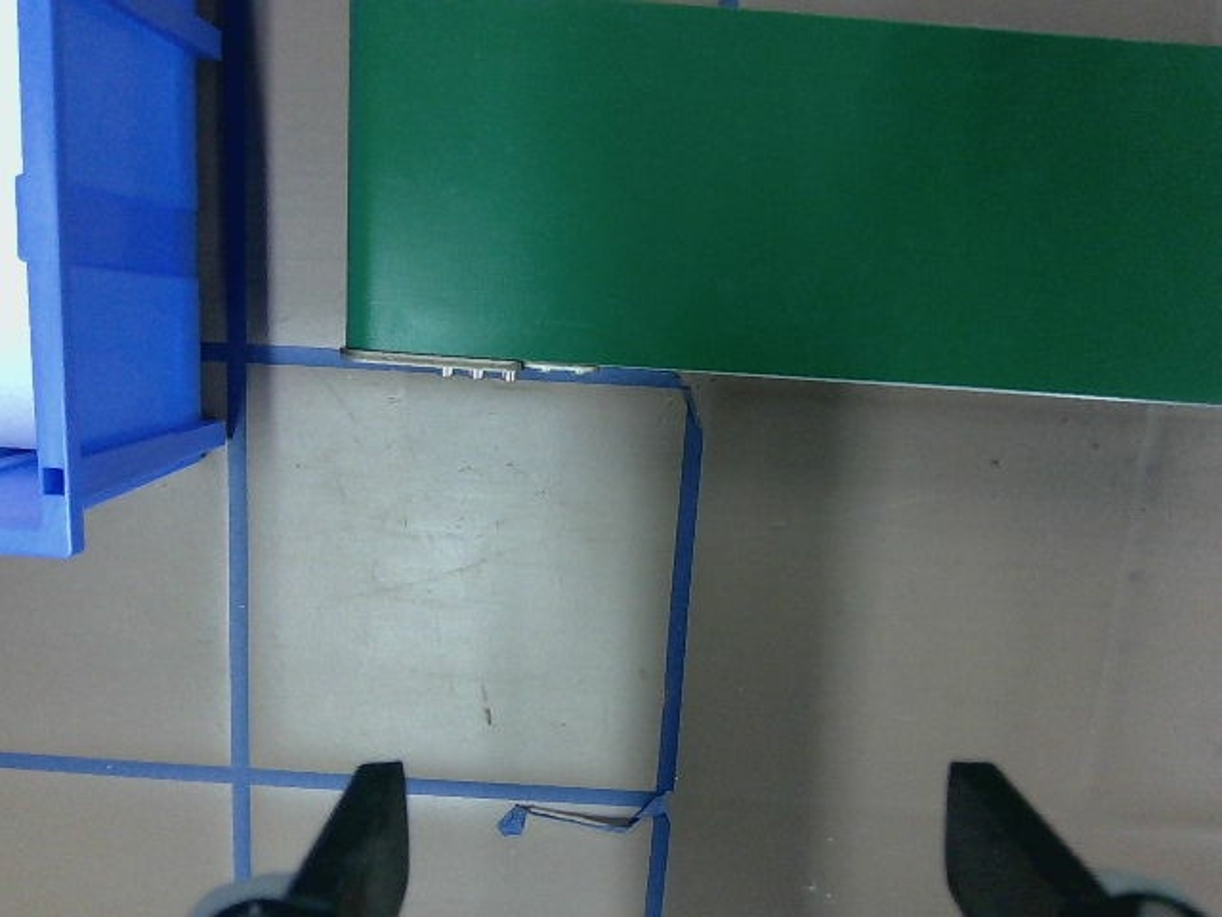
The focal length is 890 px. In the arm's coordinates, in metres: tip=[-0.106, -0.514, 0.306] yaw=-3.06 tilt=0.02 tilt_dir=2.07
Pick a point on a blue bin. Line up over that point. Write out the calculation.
Blue bin: pixel (107, 65)
Going straight down, the gripper lands at: (639, 493)
Error right in the image ≈ -0.212 m
Error up in the image ≈ 0.193 m
Image right, in the arm's axes = (cos(yaw), sin(yaw)) = (cos(-3.06), sin(-3.06)) = (-0.997, -0.082)
Image up, in the arm's axes = (-sin(yaw), cos(yaw)) = (0.082, -0.997)
Move = error right · image right + error up · image up = -0.212 · (-0.997, -0.082) + 0.193 · (0.082, -0.997) = (0.227, -0.175) m
Goal = tip + move = (-0.106, -0.514) + (0.227, -0.175) = (0.121, -0.689) m
Length of the move = √(0.227² + (-0.175)²) = 0.287 m
Lined up before the move (within 0.02 m)? 0.287 ≥ 0.02, so no
